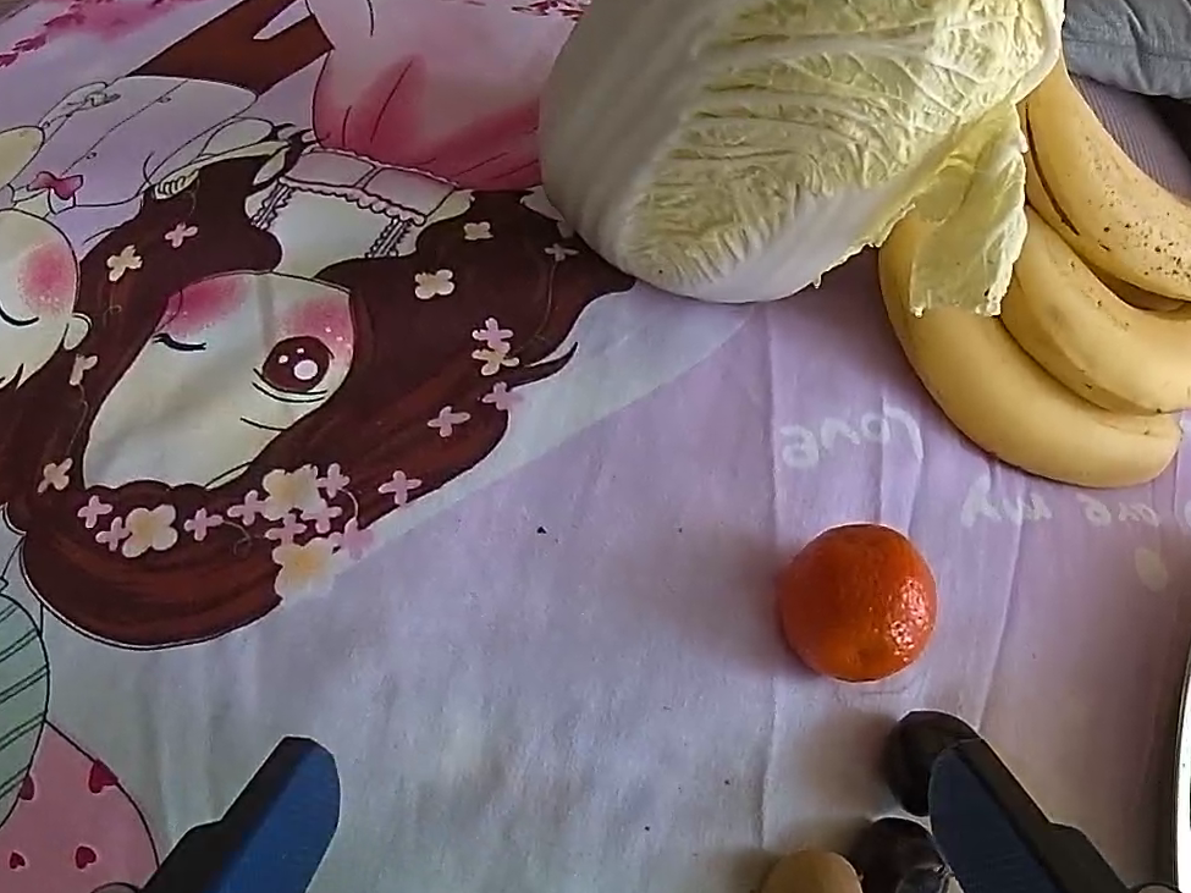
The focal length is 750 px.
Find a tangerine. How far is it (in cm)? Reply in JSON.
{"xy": [860, 594], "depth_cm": 16.6}
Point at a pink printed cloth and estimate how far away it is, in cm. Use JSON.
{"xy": [188, 396], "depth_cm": 18.3}
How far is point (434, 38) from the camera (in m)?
0.273
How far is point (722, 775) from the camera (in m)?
0.174
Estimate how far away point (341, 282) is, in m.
0.206
